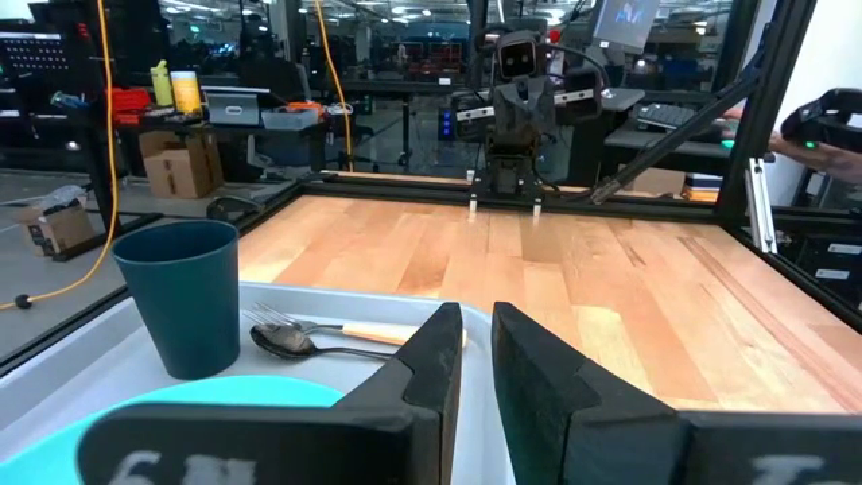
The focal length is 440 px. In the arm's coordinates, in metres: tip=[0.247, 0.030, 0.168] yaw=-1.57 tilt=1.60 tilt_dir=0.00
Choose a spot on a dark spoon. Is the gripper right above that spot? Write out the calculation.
Dark spoon: pixel (279, 338)
Spot straight below the gripper: below the picture
Offset right in the picture ~ -0.140 m
Offset up in the picture ~ 0.238 m
Picture right, in the arm's axes = (cos(yaw), sin(yaw)) = (cos(-1.57), sin(-1.57)) = (0.001, -1.000)
Picture up, in the arm's axes = (-sin(yaw), cos(yaw)) = (1.000, 0.001)
Move = offset right * picture right + offset up * picture up = -0.140 * (0.001, -1.000) + 0.238 * (1.000, 0.001) = (0.238, 0.140) m
Goal = tip + move = (0.247, 0.030) + (0.238, 0.140) = (0.485, 0.170) m
Distance to move = sqrt(0.238**2 + 0.140**2) = 0.276 m
Lined up (within 0.02 m)? 0.276 >= 0.02, so no
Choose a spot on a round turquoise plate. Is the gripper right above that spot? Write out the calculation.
Round turquoise plate: pixel (43, 465)
Spot straight below the gripper: below the picture
Offset right in the picture ~ -0.229 m
Offset up in the picture ~ 0.098 m
Picture right, in the arm's axes = (cos(yaw), sin(yaw)) = (cos(-1.57), sin(-1.57)) = (0.001, -1.000)
Picture up, in the arm's axes = (-sin(yaw), cos(yaw)) = (1.000, 0.001)
Move = offset right * picture right + offset up * picture up = -0.229 * (0.001, -1.000) + 0.098 * (1.000, 0.001) = (0.098, 0.229) m
Goal = tip + move = (0.247, 0.030) + (0.098, 0.229) = (0.345, 0.259) m
Distance to move = sqrt(0.098**2 + 0.229**2) = 0.249 m
Lined up (within 0.02 m)? 0.249 >= 0.02, so no
